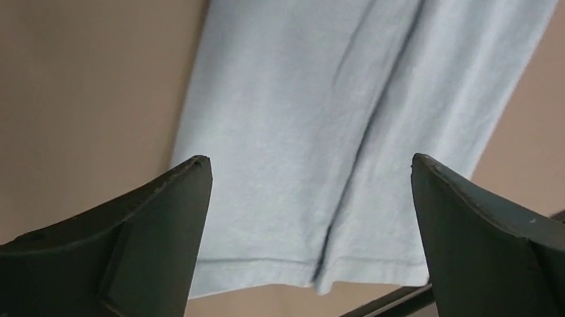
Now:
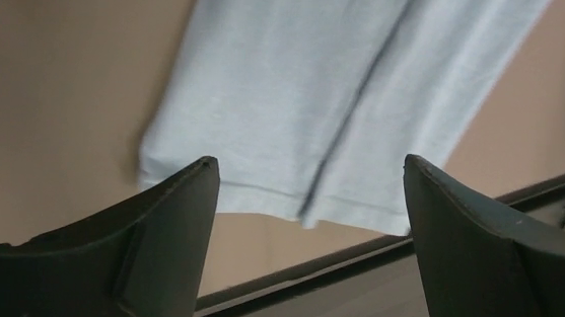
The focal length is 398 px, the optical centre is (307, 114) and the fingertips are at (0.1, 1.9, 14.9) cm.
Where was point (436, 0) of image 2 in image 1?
[424, 55]
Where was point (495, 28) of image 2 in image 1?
[488, 72]
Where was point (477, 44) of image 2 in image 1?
[472, 89]
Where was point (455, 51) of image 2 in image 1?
[451, 100]
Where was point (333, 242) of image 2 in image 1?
[351, 301]
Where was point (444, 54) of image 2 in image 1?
[439, 105]
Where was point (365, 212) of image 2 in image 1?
[380, 267]
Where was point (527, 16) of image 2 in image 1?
[520, 57]
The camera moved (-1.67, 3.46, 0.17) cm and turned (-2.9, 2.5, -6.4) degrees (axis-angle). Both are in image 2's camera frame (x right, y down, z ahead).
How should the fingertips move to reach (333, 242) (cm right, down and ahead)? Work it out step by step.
In image 1: (351, 301)
Lens distortion: small
Corrected for the turn = (351, 301) rotated by (2.9, -2.5, 6.4) degrees = (313, 279)
Disparity in y = 279 - 242 = 37 px
Pixels from centre = 279 - 114 = 165 px
Depth = (focal length · move down - pixels from centre · move ahead) / disparity = (398 · 3.46 - 165 · 0.17) / 37 = (1377.08 - 28.05) / 37 = 1349.03 / 37 = 36.5 cm
Right of the camera ≈ 2.4 cm
Down from the camera ≈ 11.9 cm
Offset = (right, down, depth) - fingertips = (2.4, 11.9, 36.5) - (0.1, 1.9, 14.9) = (2.3, 10.0, 21.6) cm
If I closed now, would that point be between the fingertips? no
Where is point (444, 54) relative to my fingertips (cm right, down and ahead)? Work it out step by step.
In image 1: (439, 105)
Lens distortion: small
Corrected for the turn = (439, 105) rotated by (2.9, -2.5, 6.4) degrees = (421, 99)
Disparity in y = 99 - 54 = 45 px
Pixels from centre = 99 - 114 = -15 px
Depth = (focal length · move down - pixels from centre · move ahead) / disparity = (398 · 3.46 - (-15) · 0.17) / 45 = (1377.08 - (-2.55)) / 45 = 1379.63 / 45 = 30.7 cm
Right of the camera ≈ 10.7 cm
Down from the camera ≈ -4.7 cm
Offset = (right, down, depth) - fingertips = (10.7, -4.7, 30.7) - (0.1, 1.9, 14.9) = (10.6, -6.6, 15.8) cm
If I closed now, would that point be between the fingertips? no
